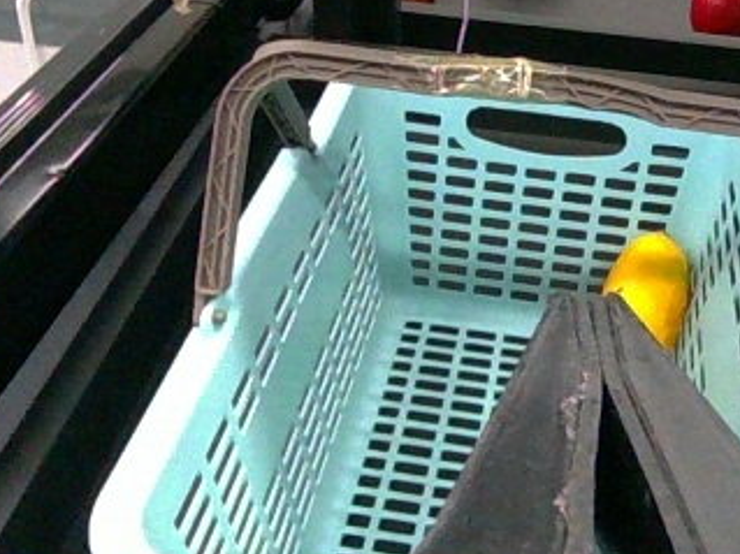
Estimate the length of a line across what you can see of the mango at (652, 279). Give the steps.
True size ~ 5.9 cm
Edges: (622, 252), (688, 311)
Apparent size = sqrt((688 - 622)**2 + (311 - 252)**2) = 89 px
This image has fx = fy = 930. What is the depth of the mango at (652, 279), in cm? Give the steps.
Depth = focal length * true size / apparent size = 930 * 5.9 / 89 = 61.7 cm
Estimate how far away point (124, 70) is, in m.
0.695
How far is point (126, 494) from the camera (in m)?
0.346
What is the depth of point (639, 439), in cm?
7.5
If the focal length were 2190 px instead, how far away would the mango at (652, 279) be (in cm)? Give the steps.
Depth = focal length * true size / apparent size = 2190 * 5.9 / 89 = 145.2 cm
